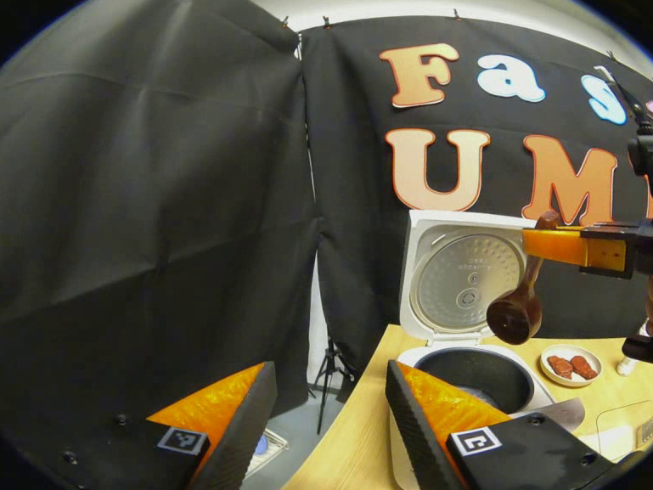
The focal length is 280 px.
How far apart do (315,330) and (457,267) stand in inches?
35.09

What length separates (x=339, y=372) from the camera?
1177 mm

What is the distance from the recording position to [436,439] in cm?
6.6

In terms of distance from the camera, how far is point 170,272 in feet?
1.530

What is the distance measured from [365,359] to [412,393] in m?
1.129

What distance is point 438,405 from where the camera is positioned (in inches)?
3.59

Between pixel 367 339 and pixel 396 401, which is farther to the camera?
pixel 367 339

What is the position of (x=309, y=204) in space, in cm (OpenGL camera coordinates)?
(-6.3, 17.3, -100.1)

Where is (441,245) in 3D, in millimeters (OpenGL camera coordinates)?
(171, 0, -377)

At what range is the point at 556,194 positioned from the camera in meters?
0.587

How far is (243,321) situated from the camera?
68.1 centimetres

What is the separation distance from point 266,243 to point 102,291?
49.5 cm

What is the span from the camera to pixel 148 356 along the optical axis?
1.327 feet

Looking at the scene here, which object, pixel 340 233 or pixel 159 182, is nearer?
pixel 159 182

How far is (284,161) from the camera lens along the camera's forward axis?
0.845m

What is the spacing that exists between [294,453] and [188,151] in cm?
136.1

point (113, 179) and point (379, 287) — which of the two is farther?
point (379, 287)
